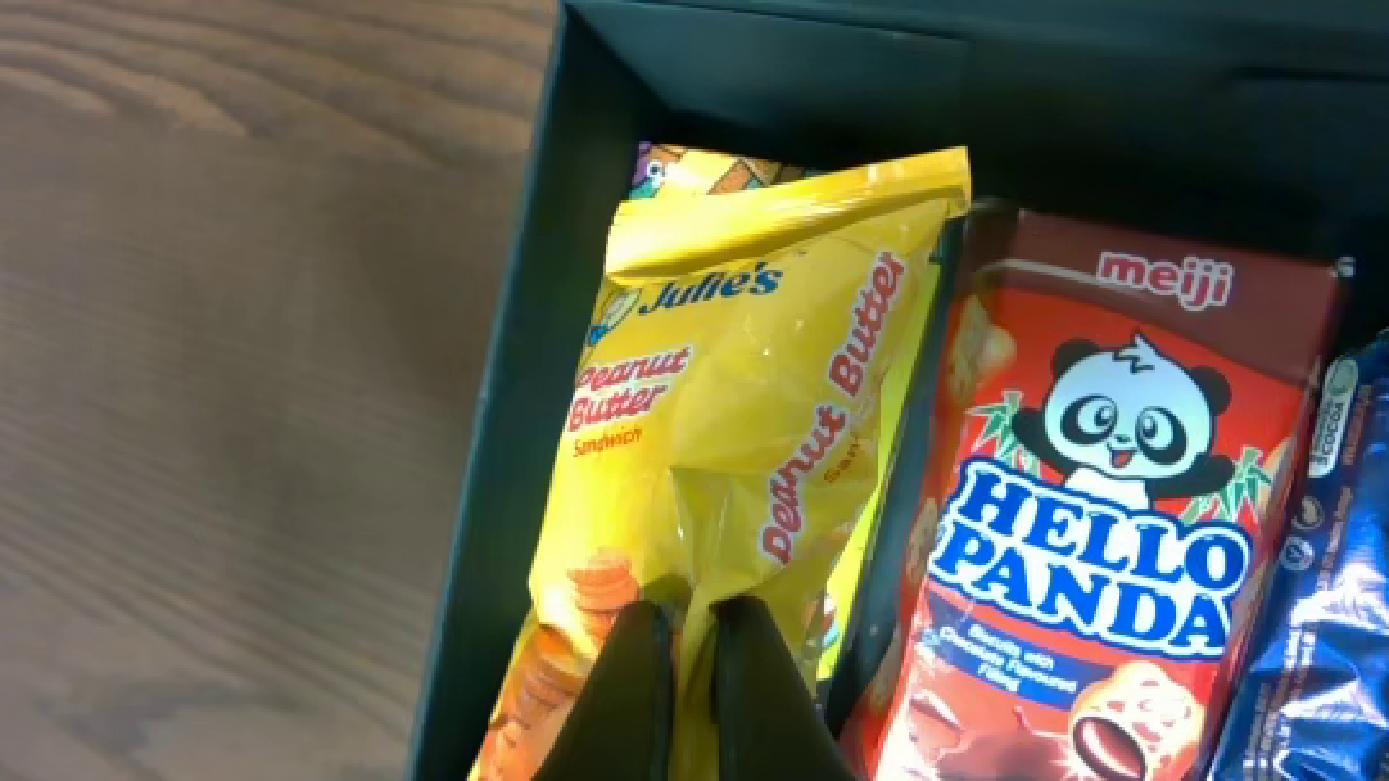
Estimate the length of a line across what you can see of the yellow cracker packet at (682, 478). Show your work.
Actual span ≈ 4.0 cm
Edge pixels: (562, 440), (848, 532)
Span in pixels = sqrt((848 - 562)^2 + (532 - 440)^2) = 300 px
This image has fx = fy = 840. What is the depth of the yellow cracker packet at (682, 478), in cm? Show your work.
Distance from the camera = focal length * actual span / span in pixels = 840 * 4.0 / 300 = 11.2 cm
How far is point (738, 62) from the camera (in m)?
0.17
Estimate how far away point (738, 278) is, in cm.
11.2
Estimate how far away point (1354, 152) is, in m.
0.14
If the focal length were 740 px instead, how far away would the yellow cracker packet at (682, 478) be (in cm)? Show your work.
Distance from the camera = focal length * actual span / span in pixels = 740 * 4.0 / 300 = 9.9 cm
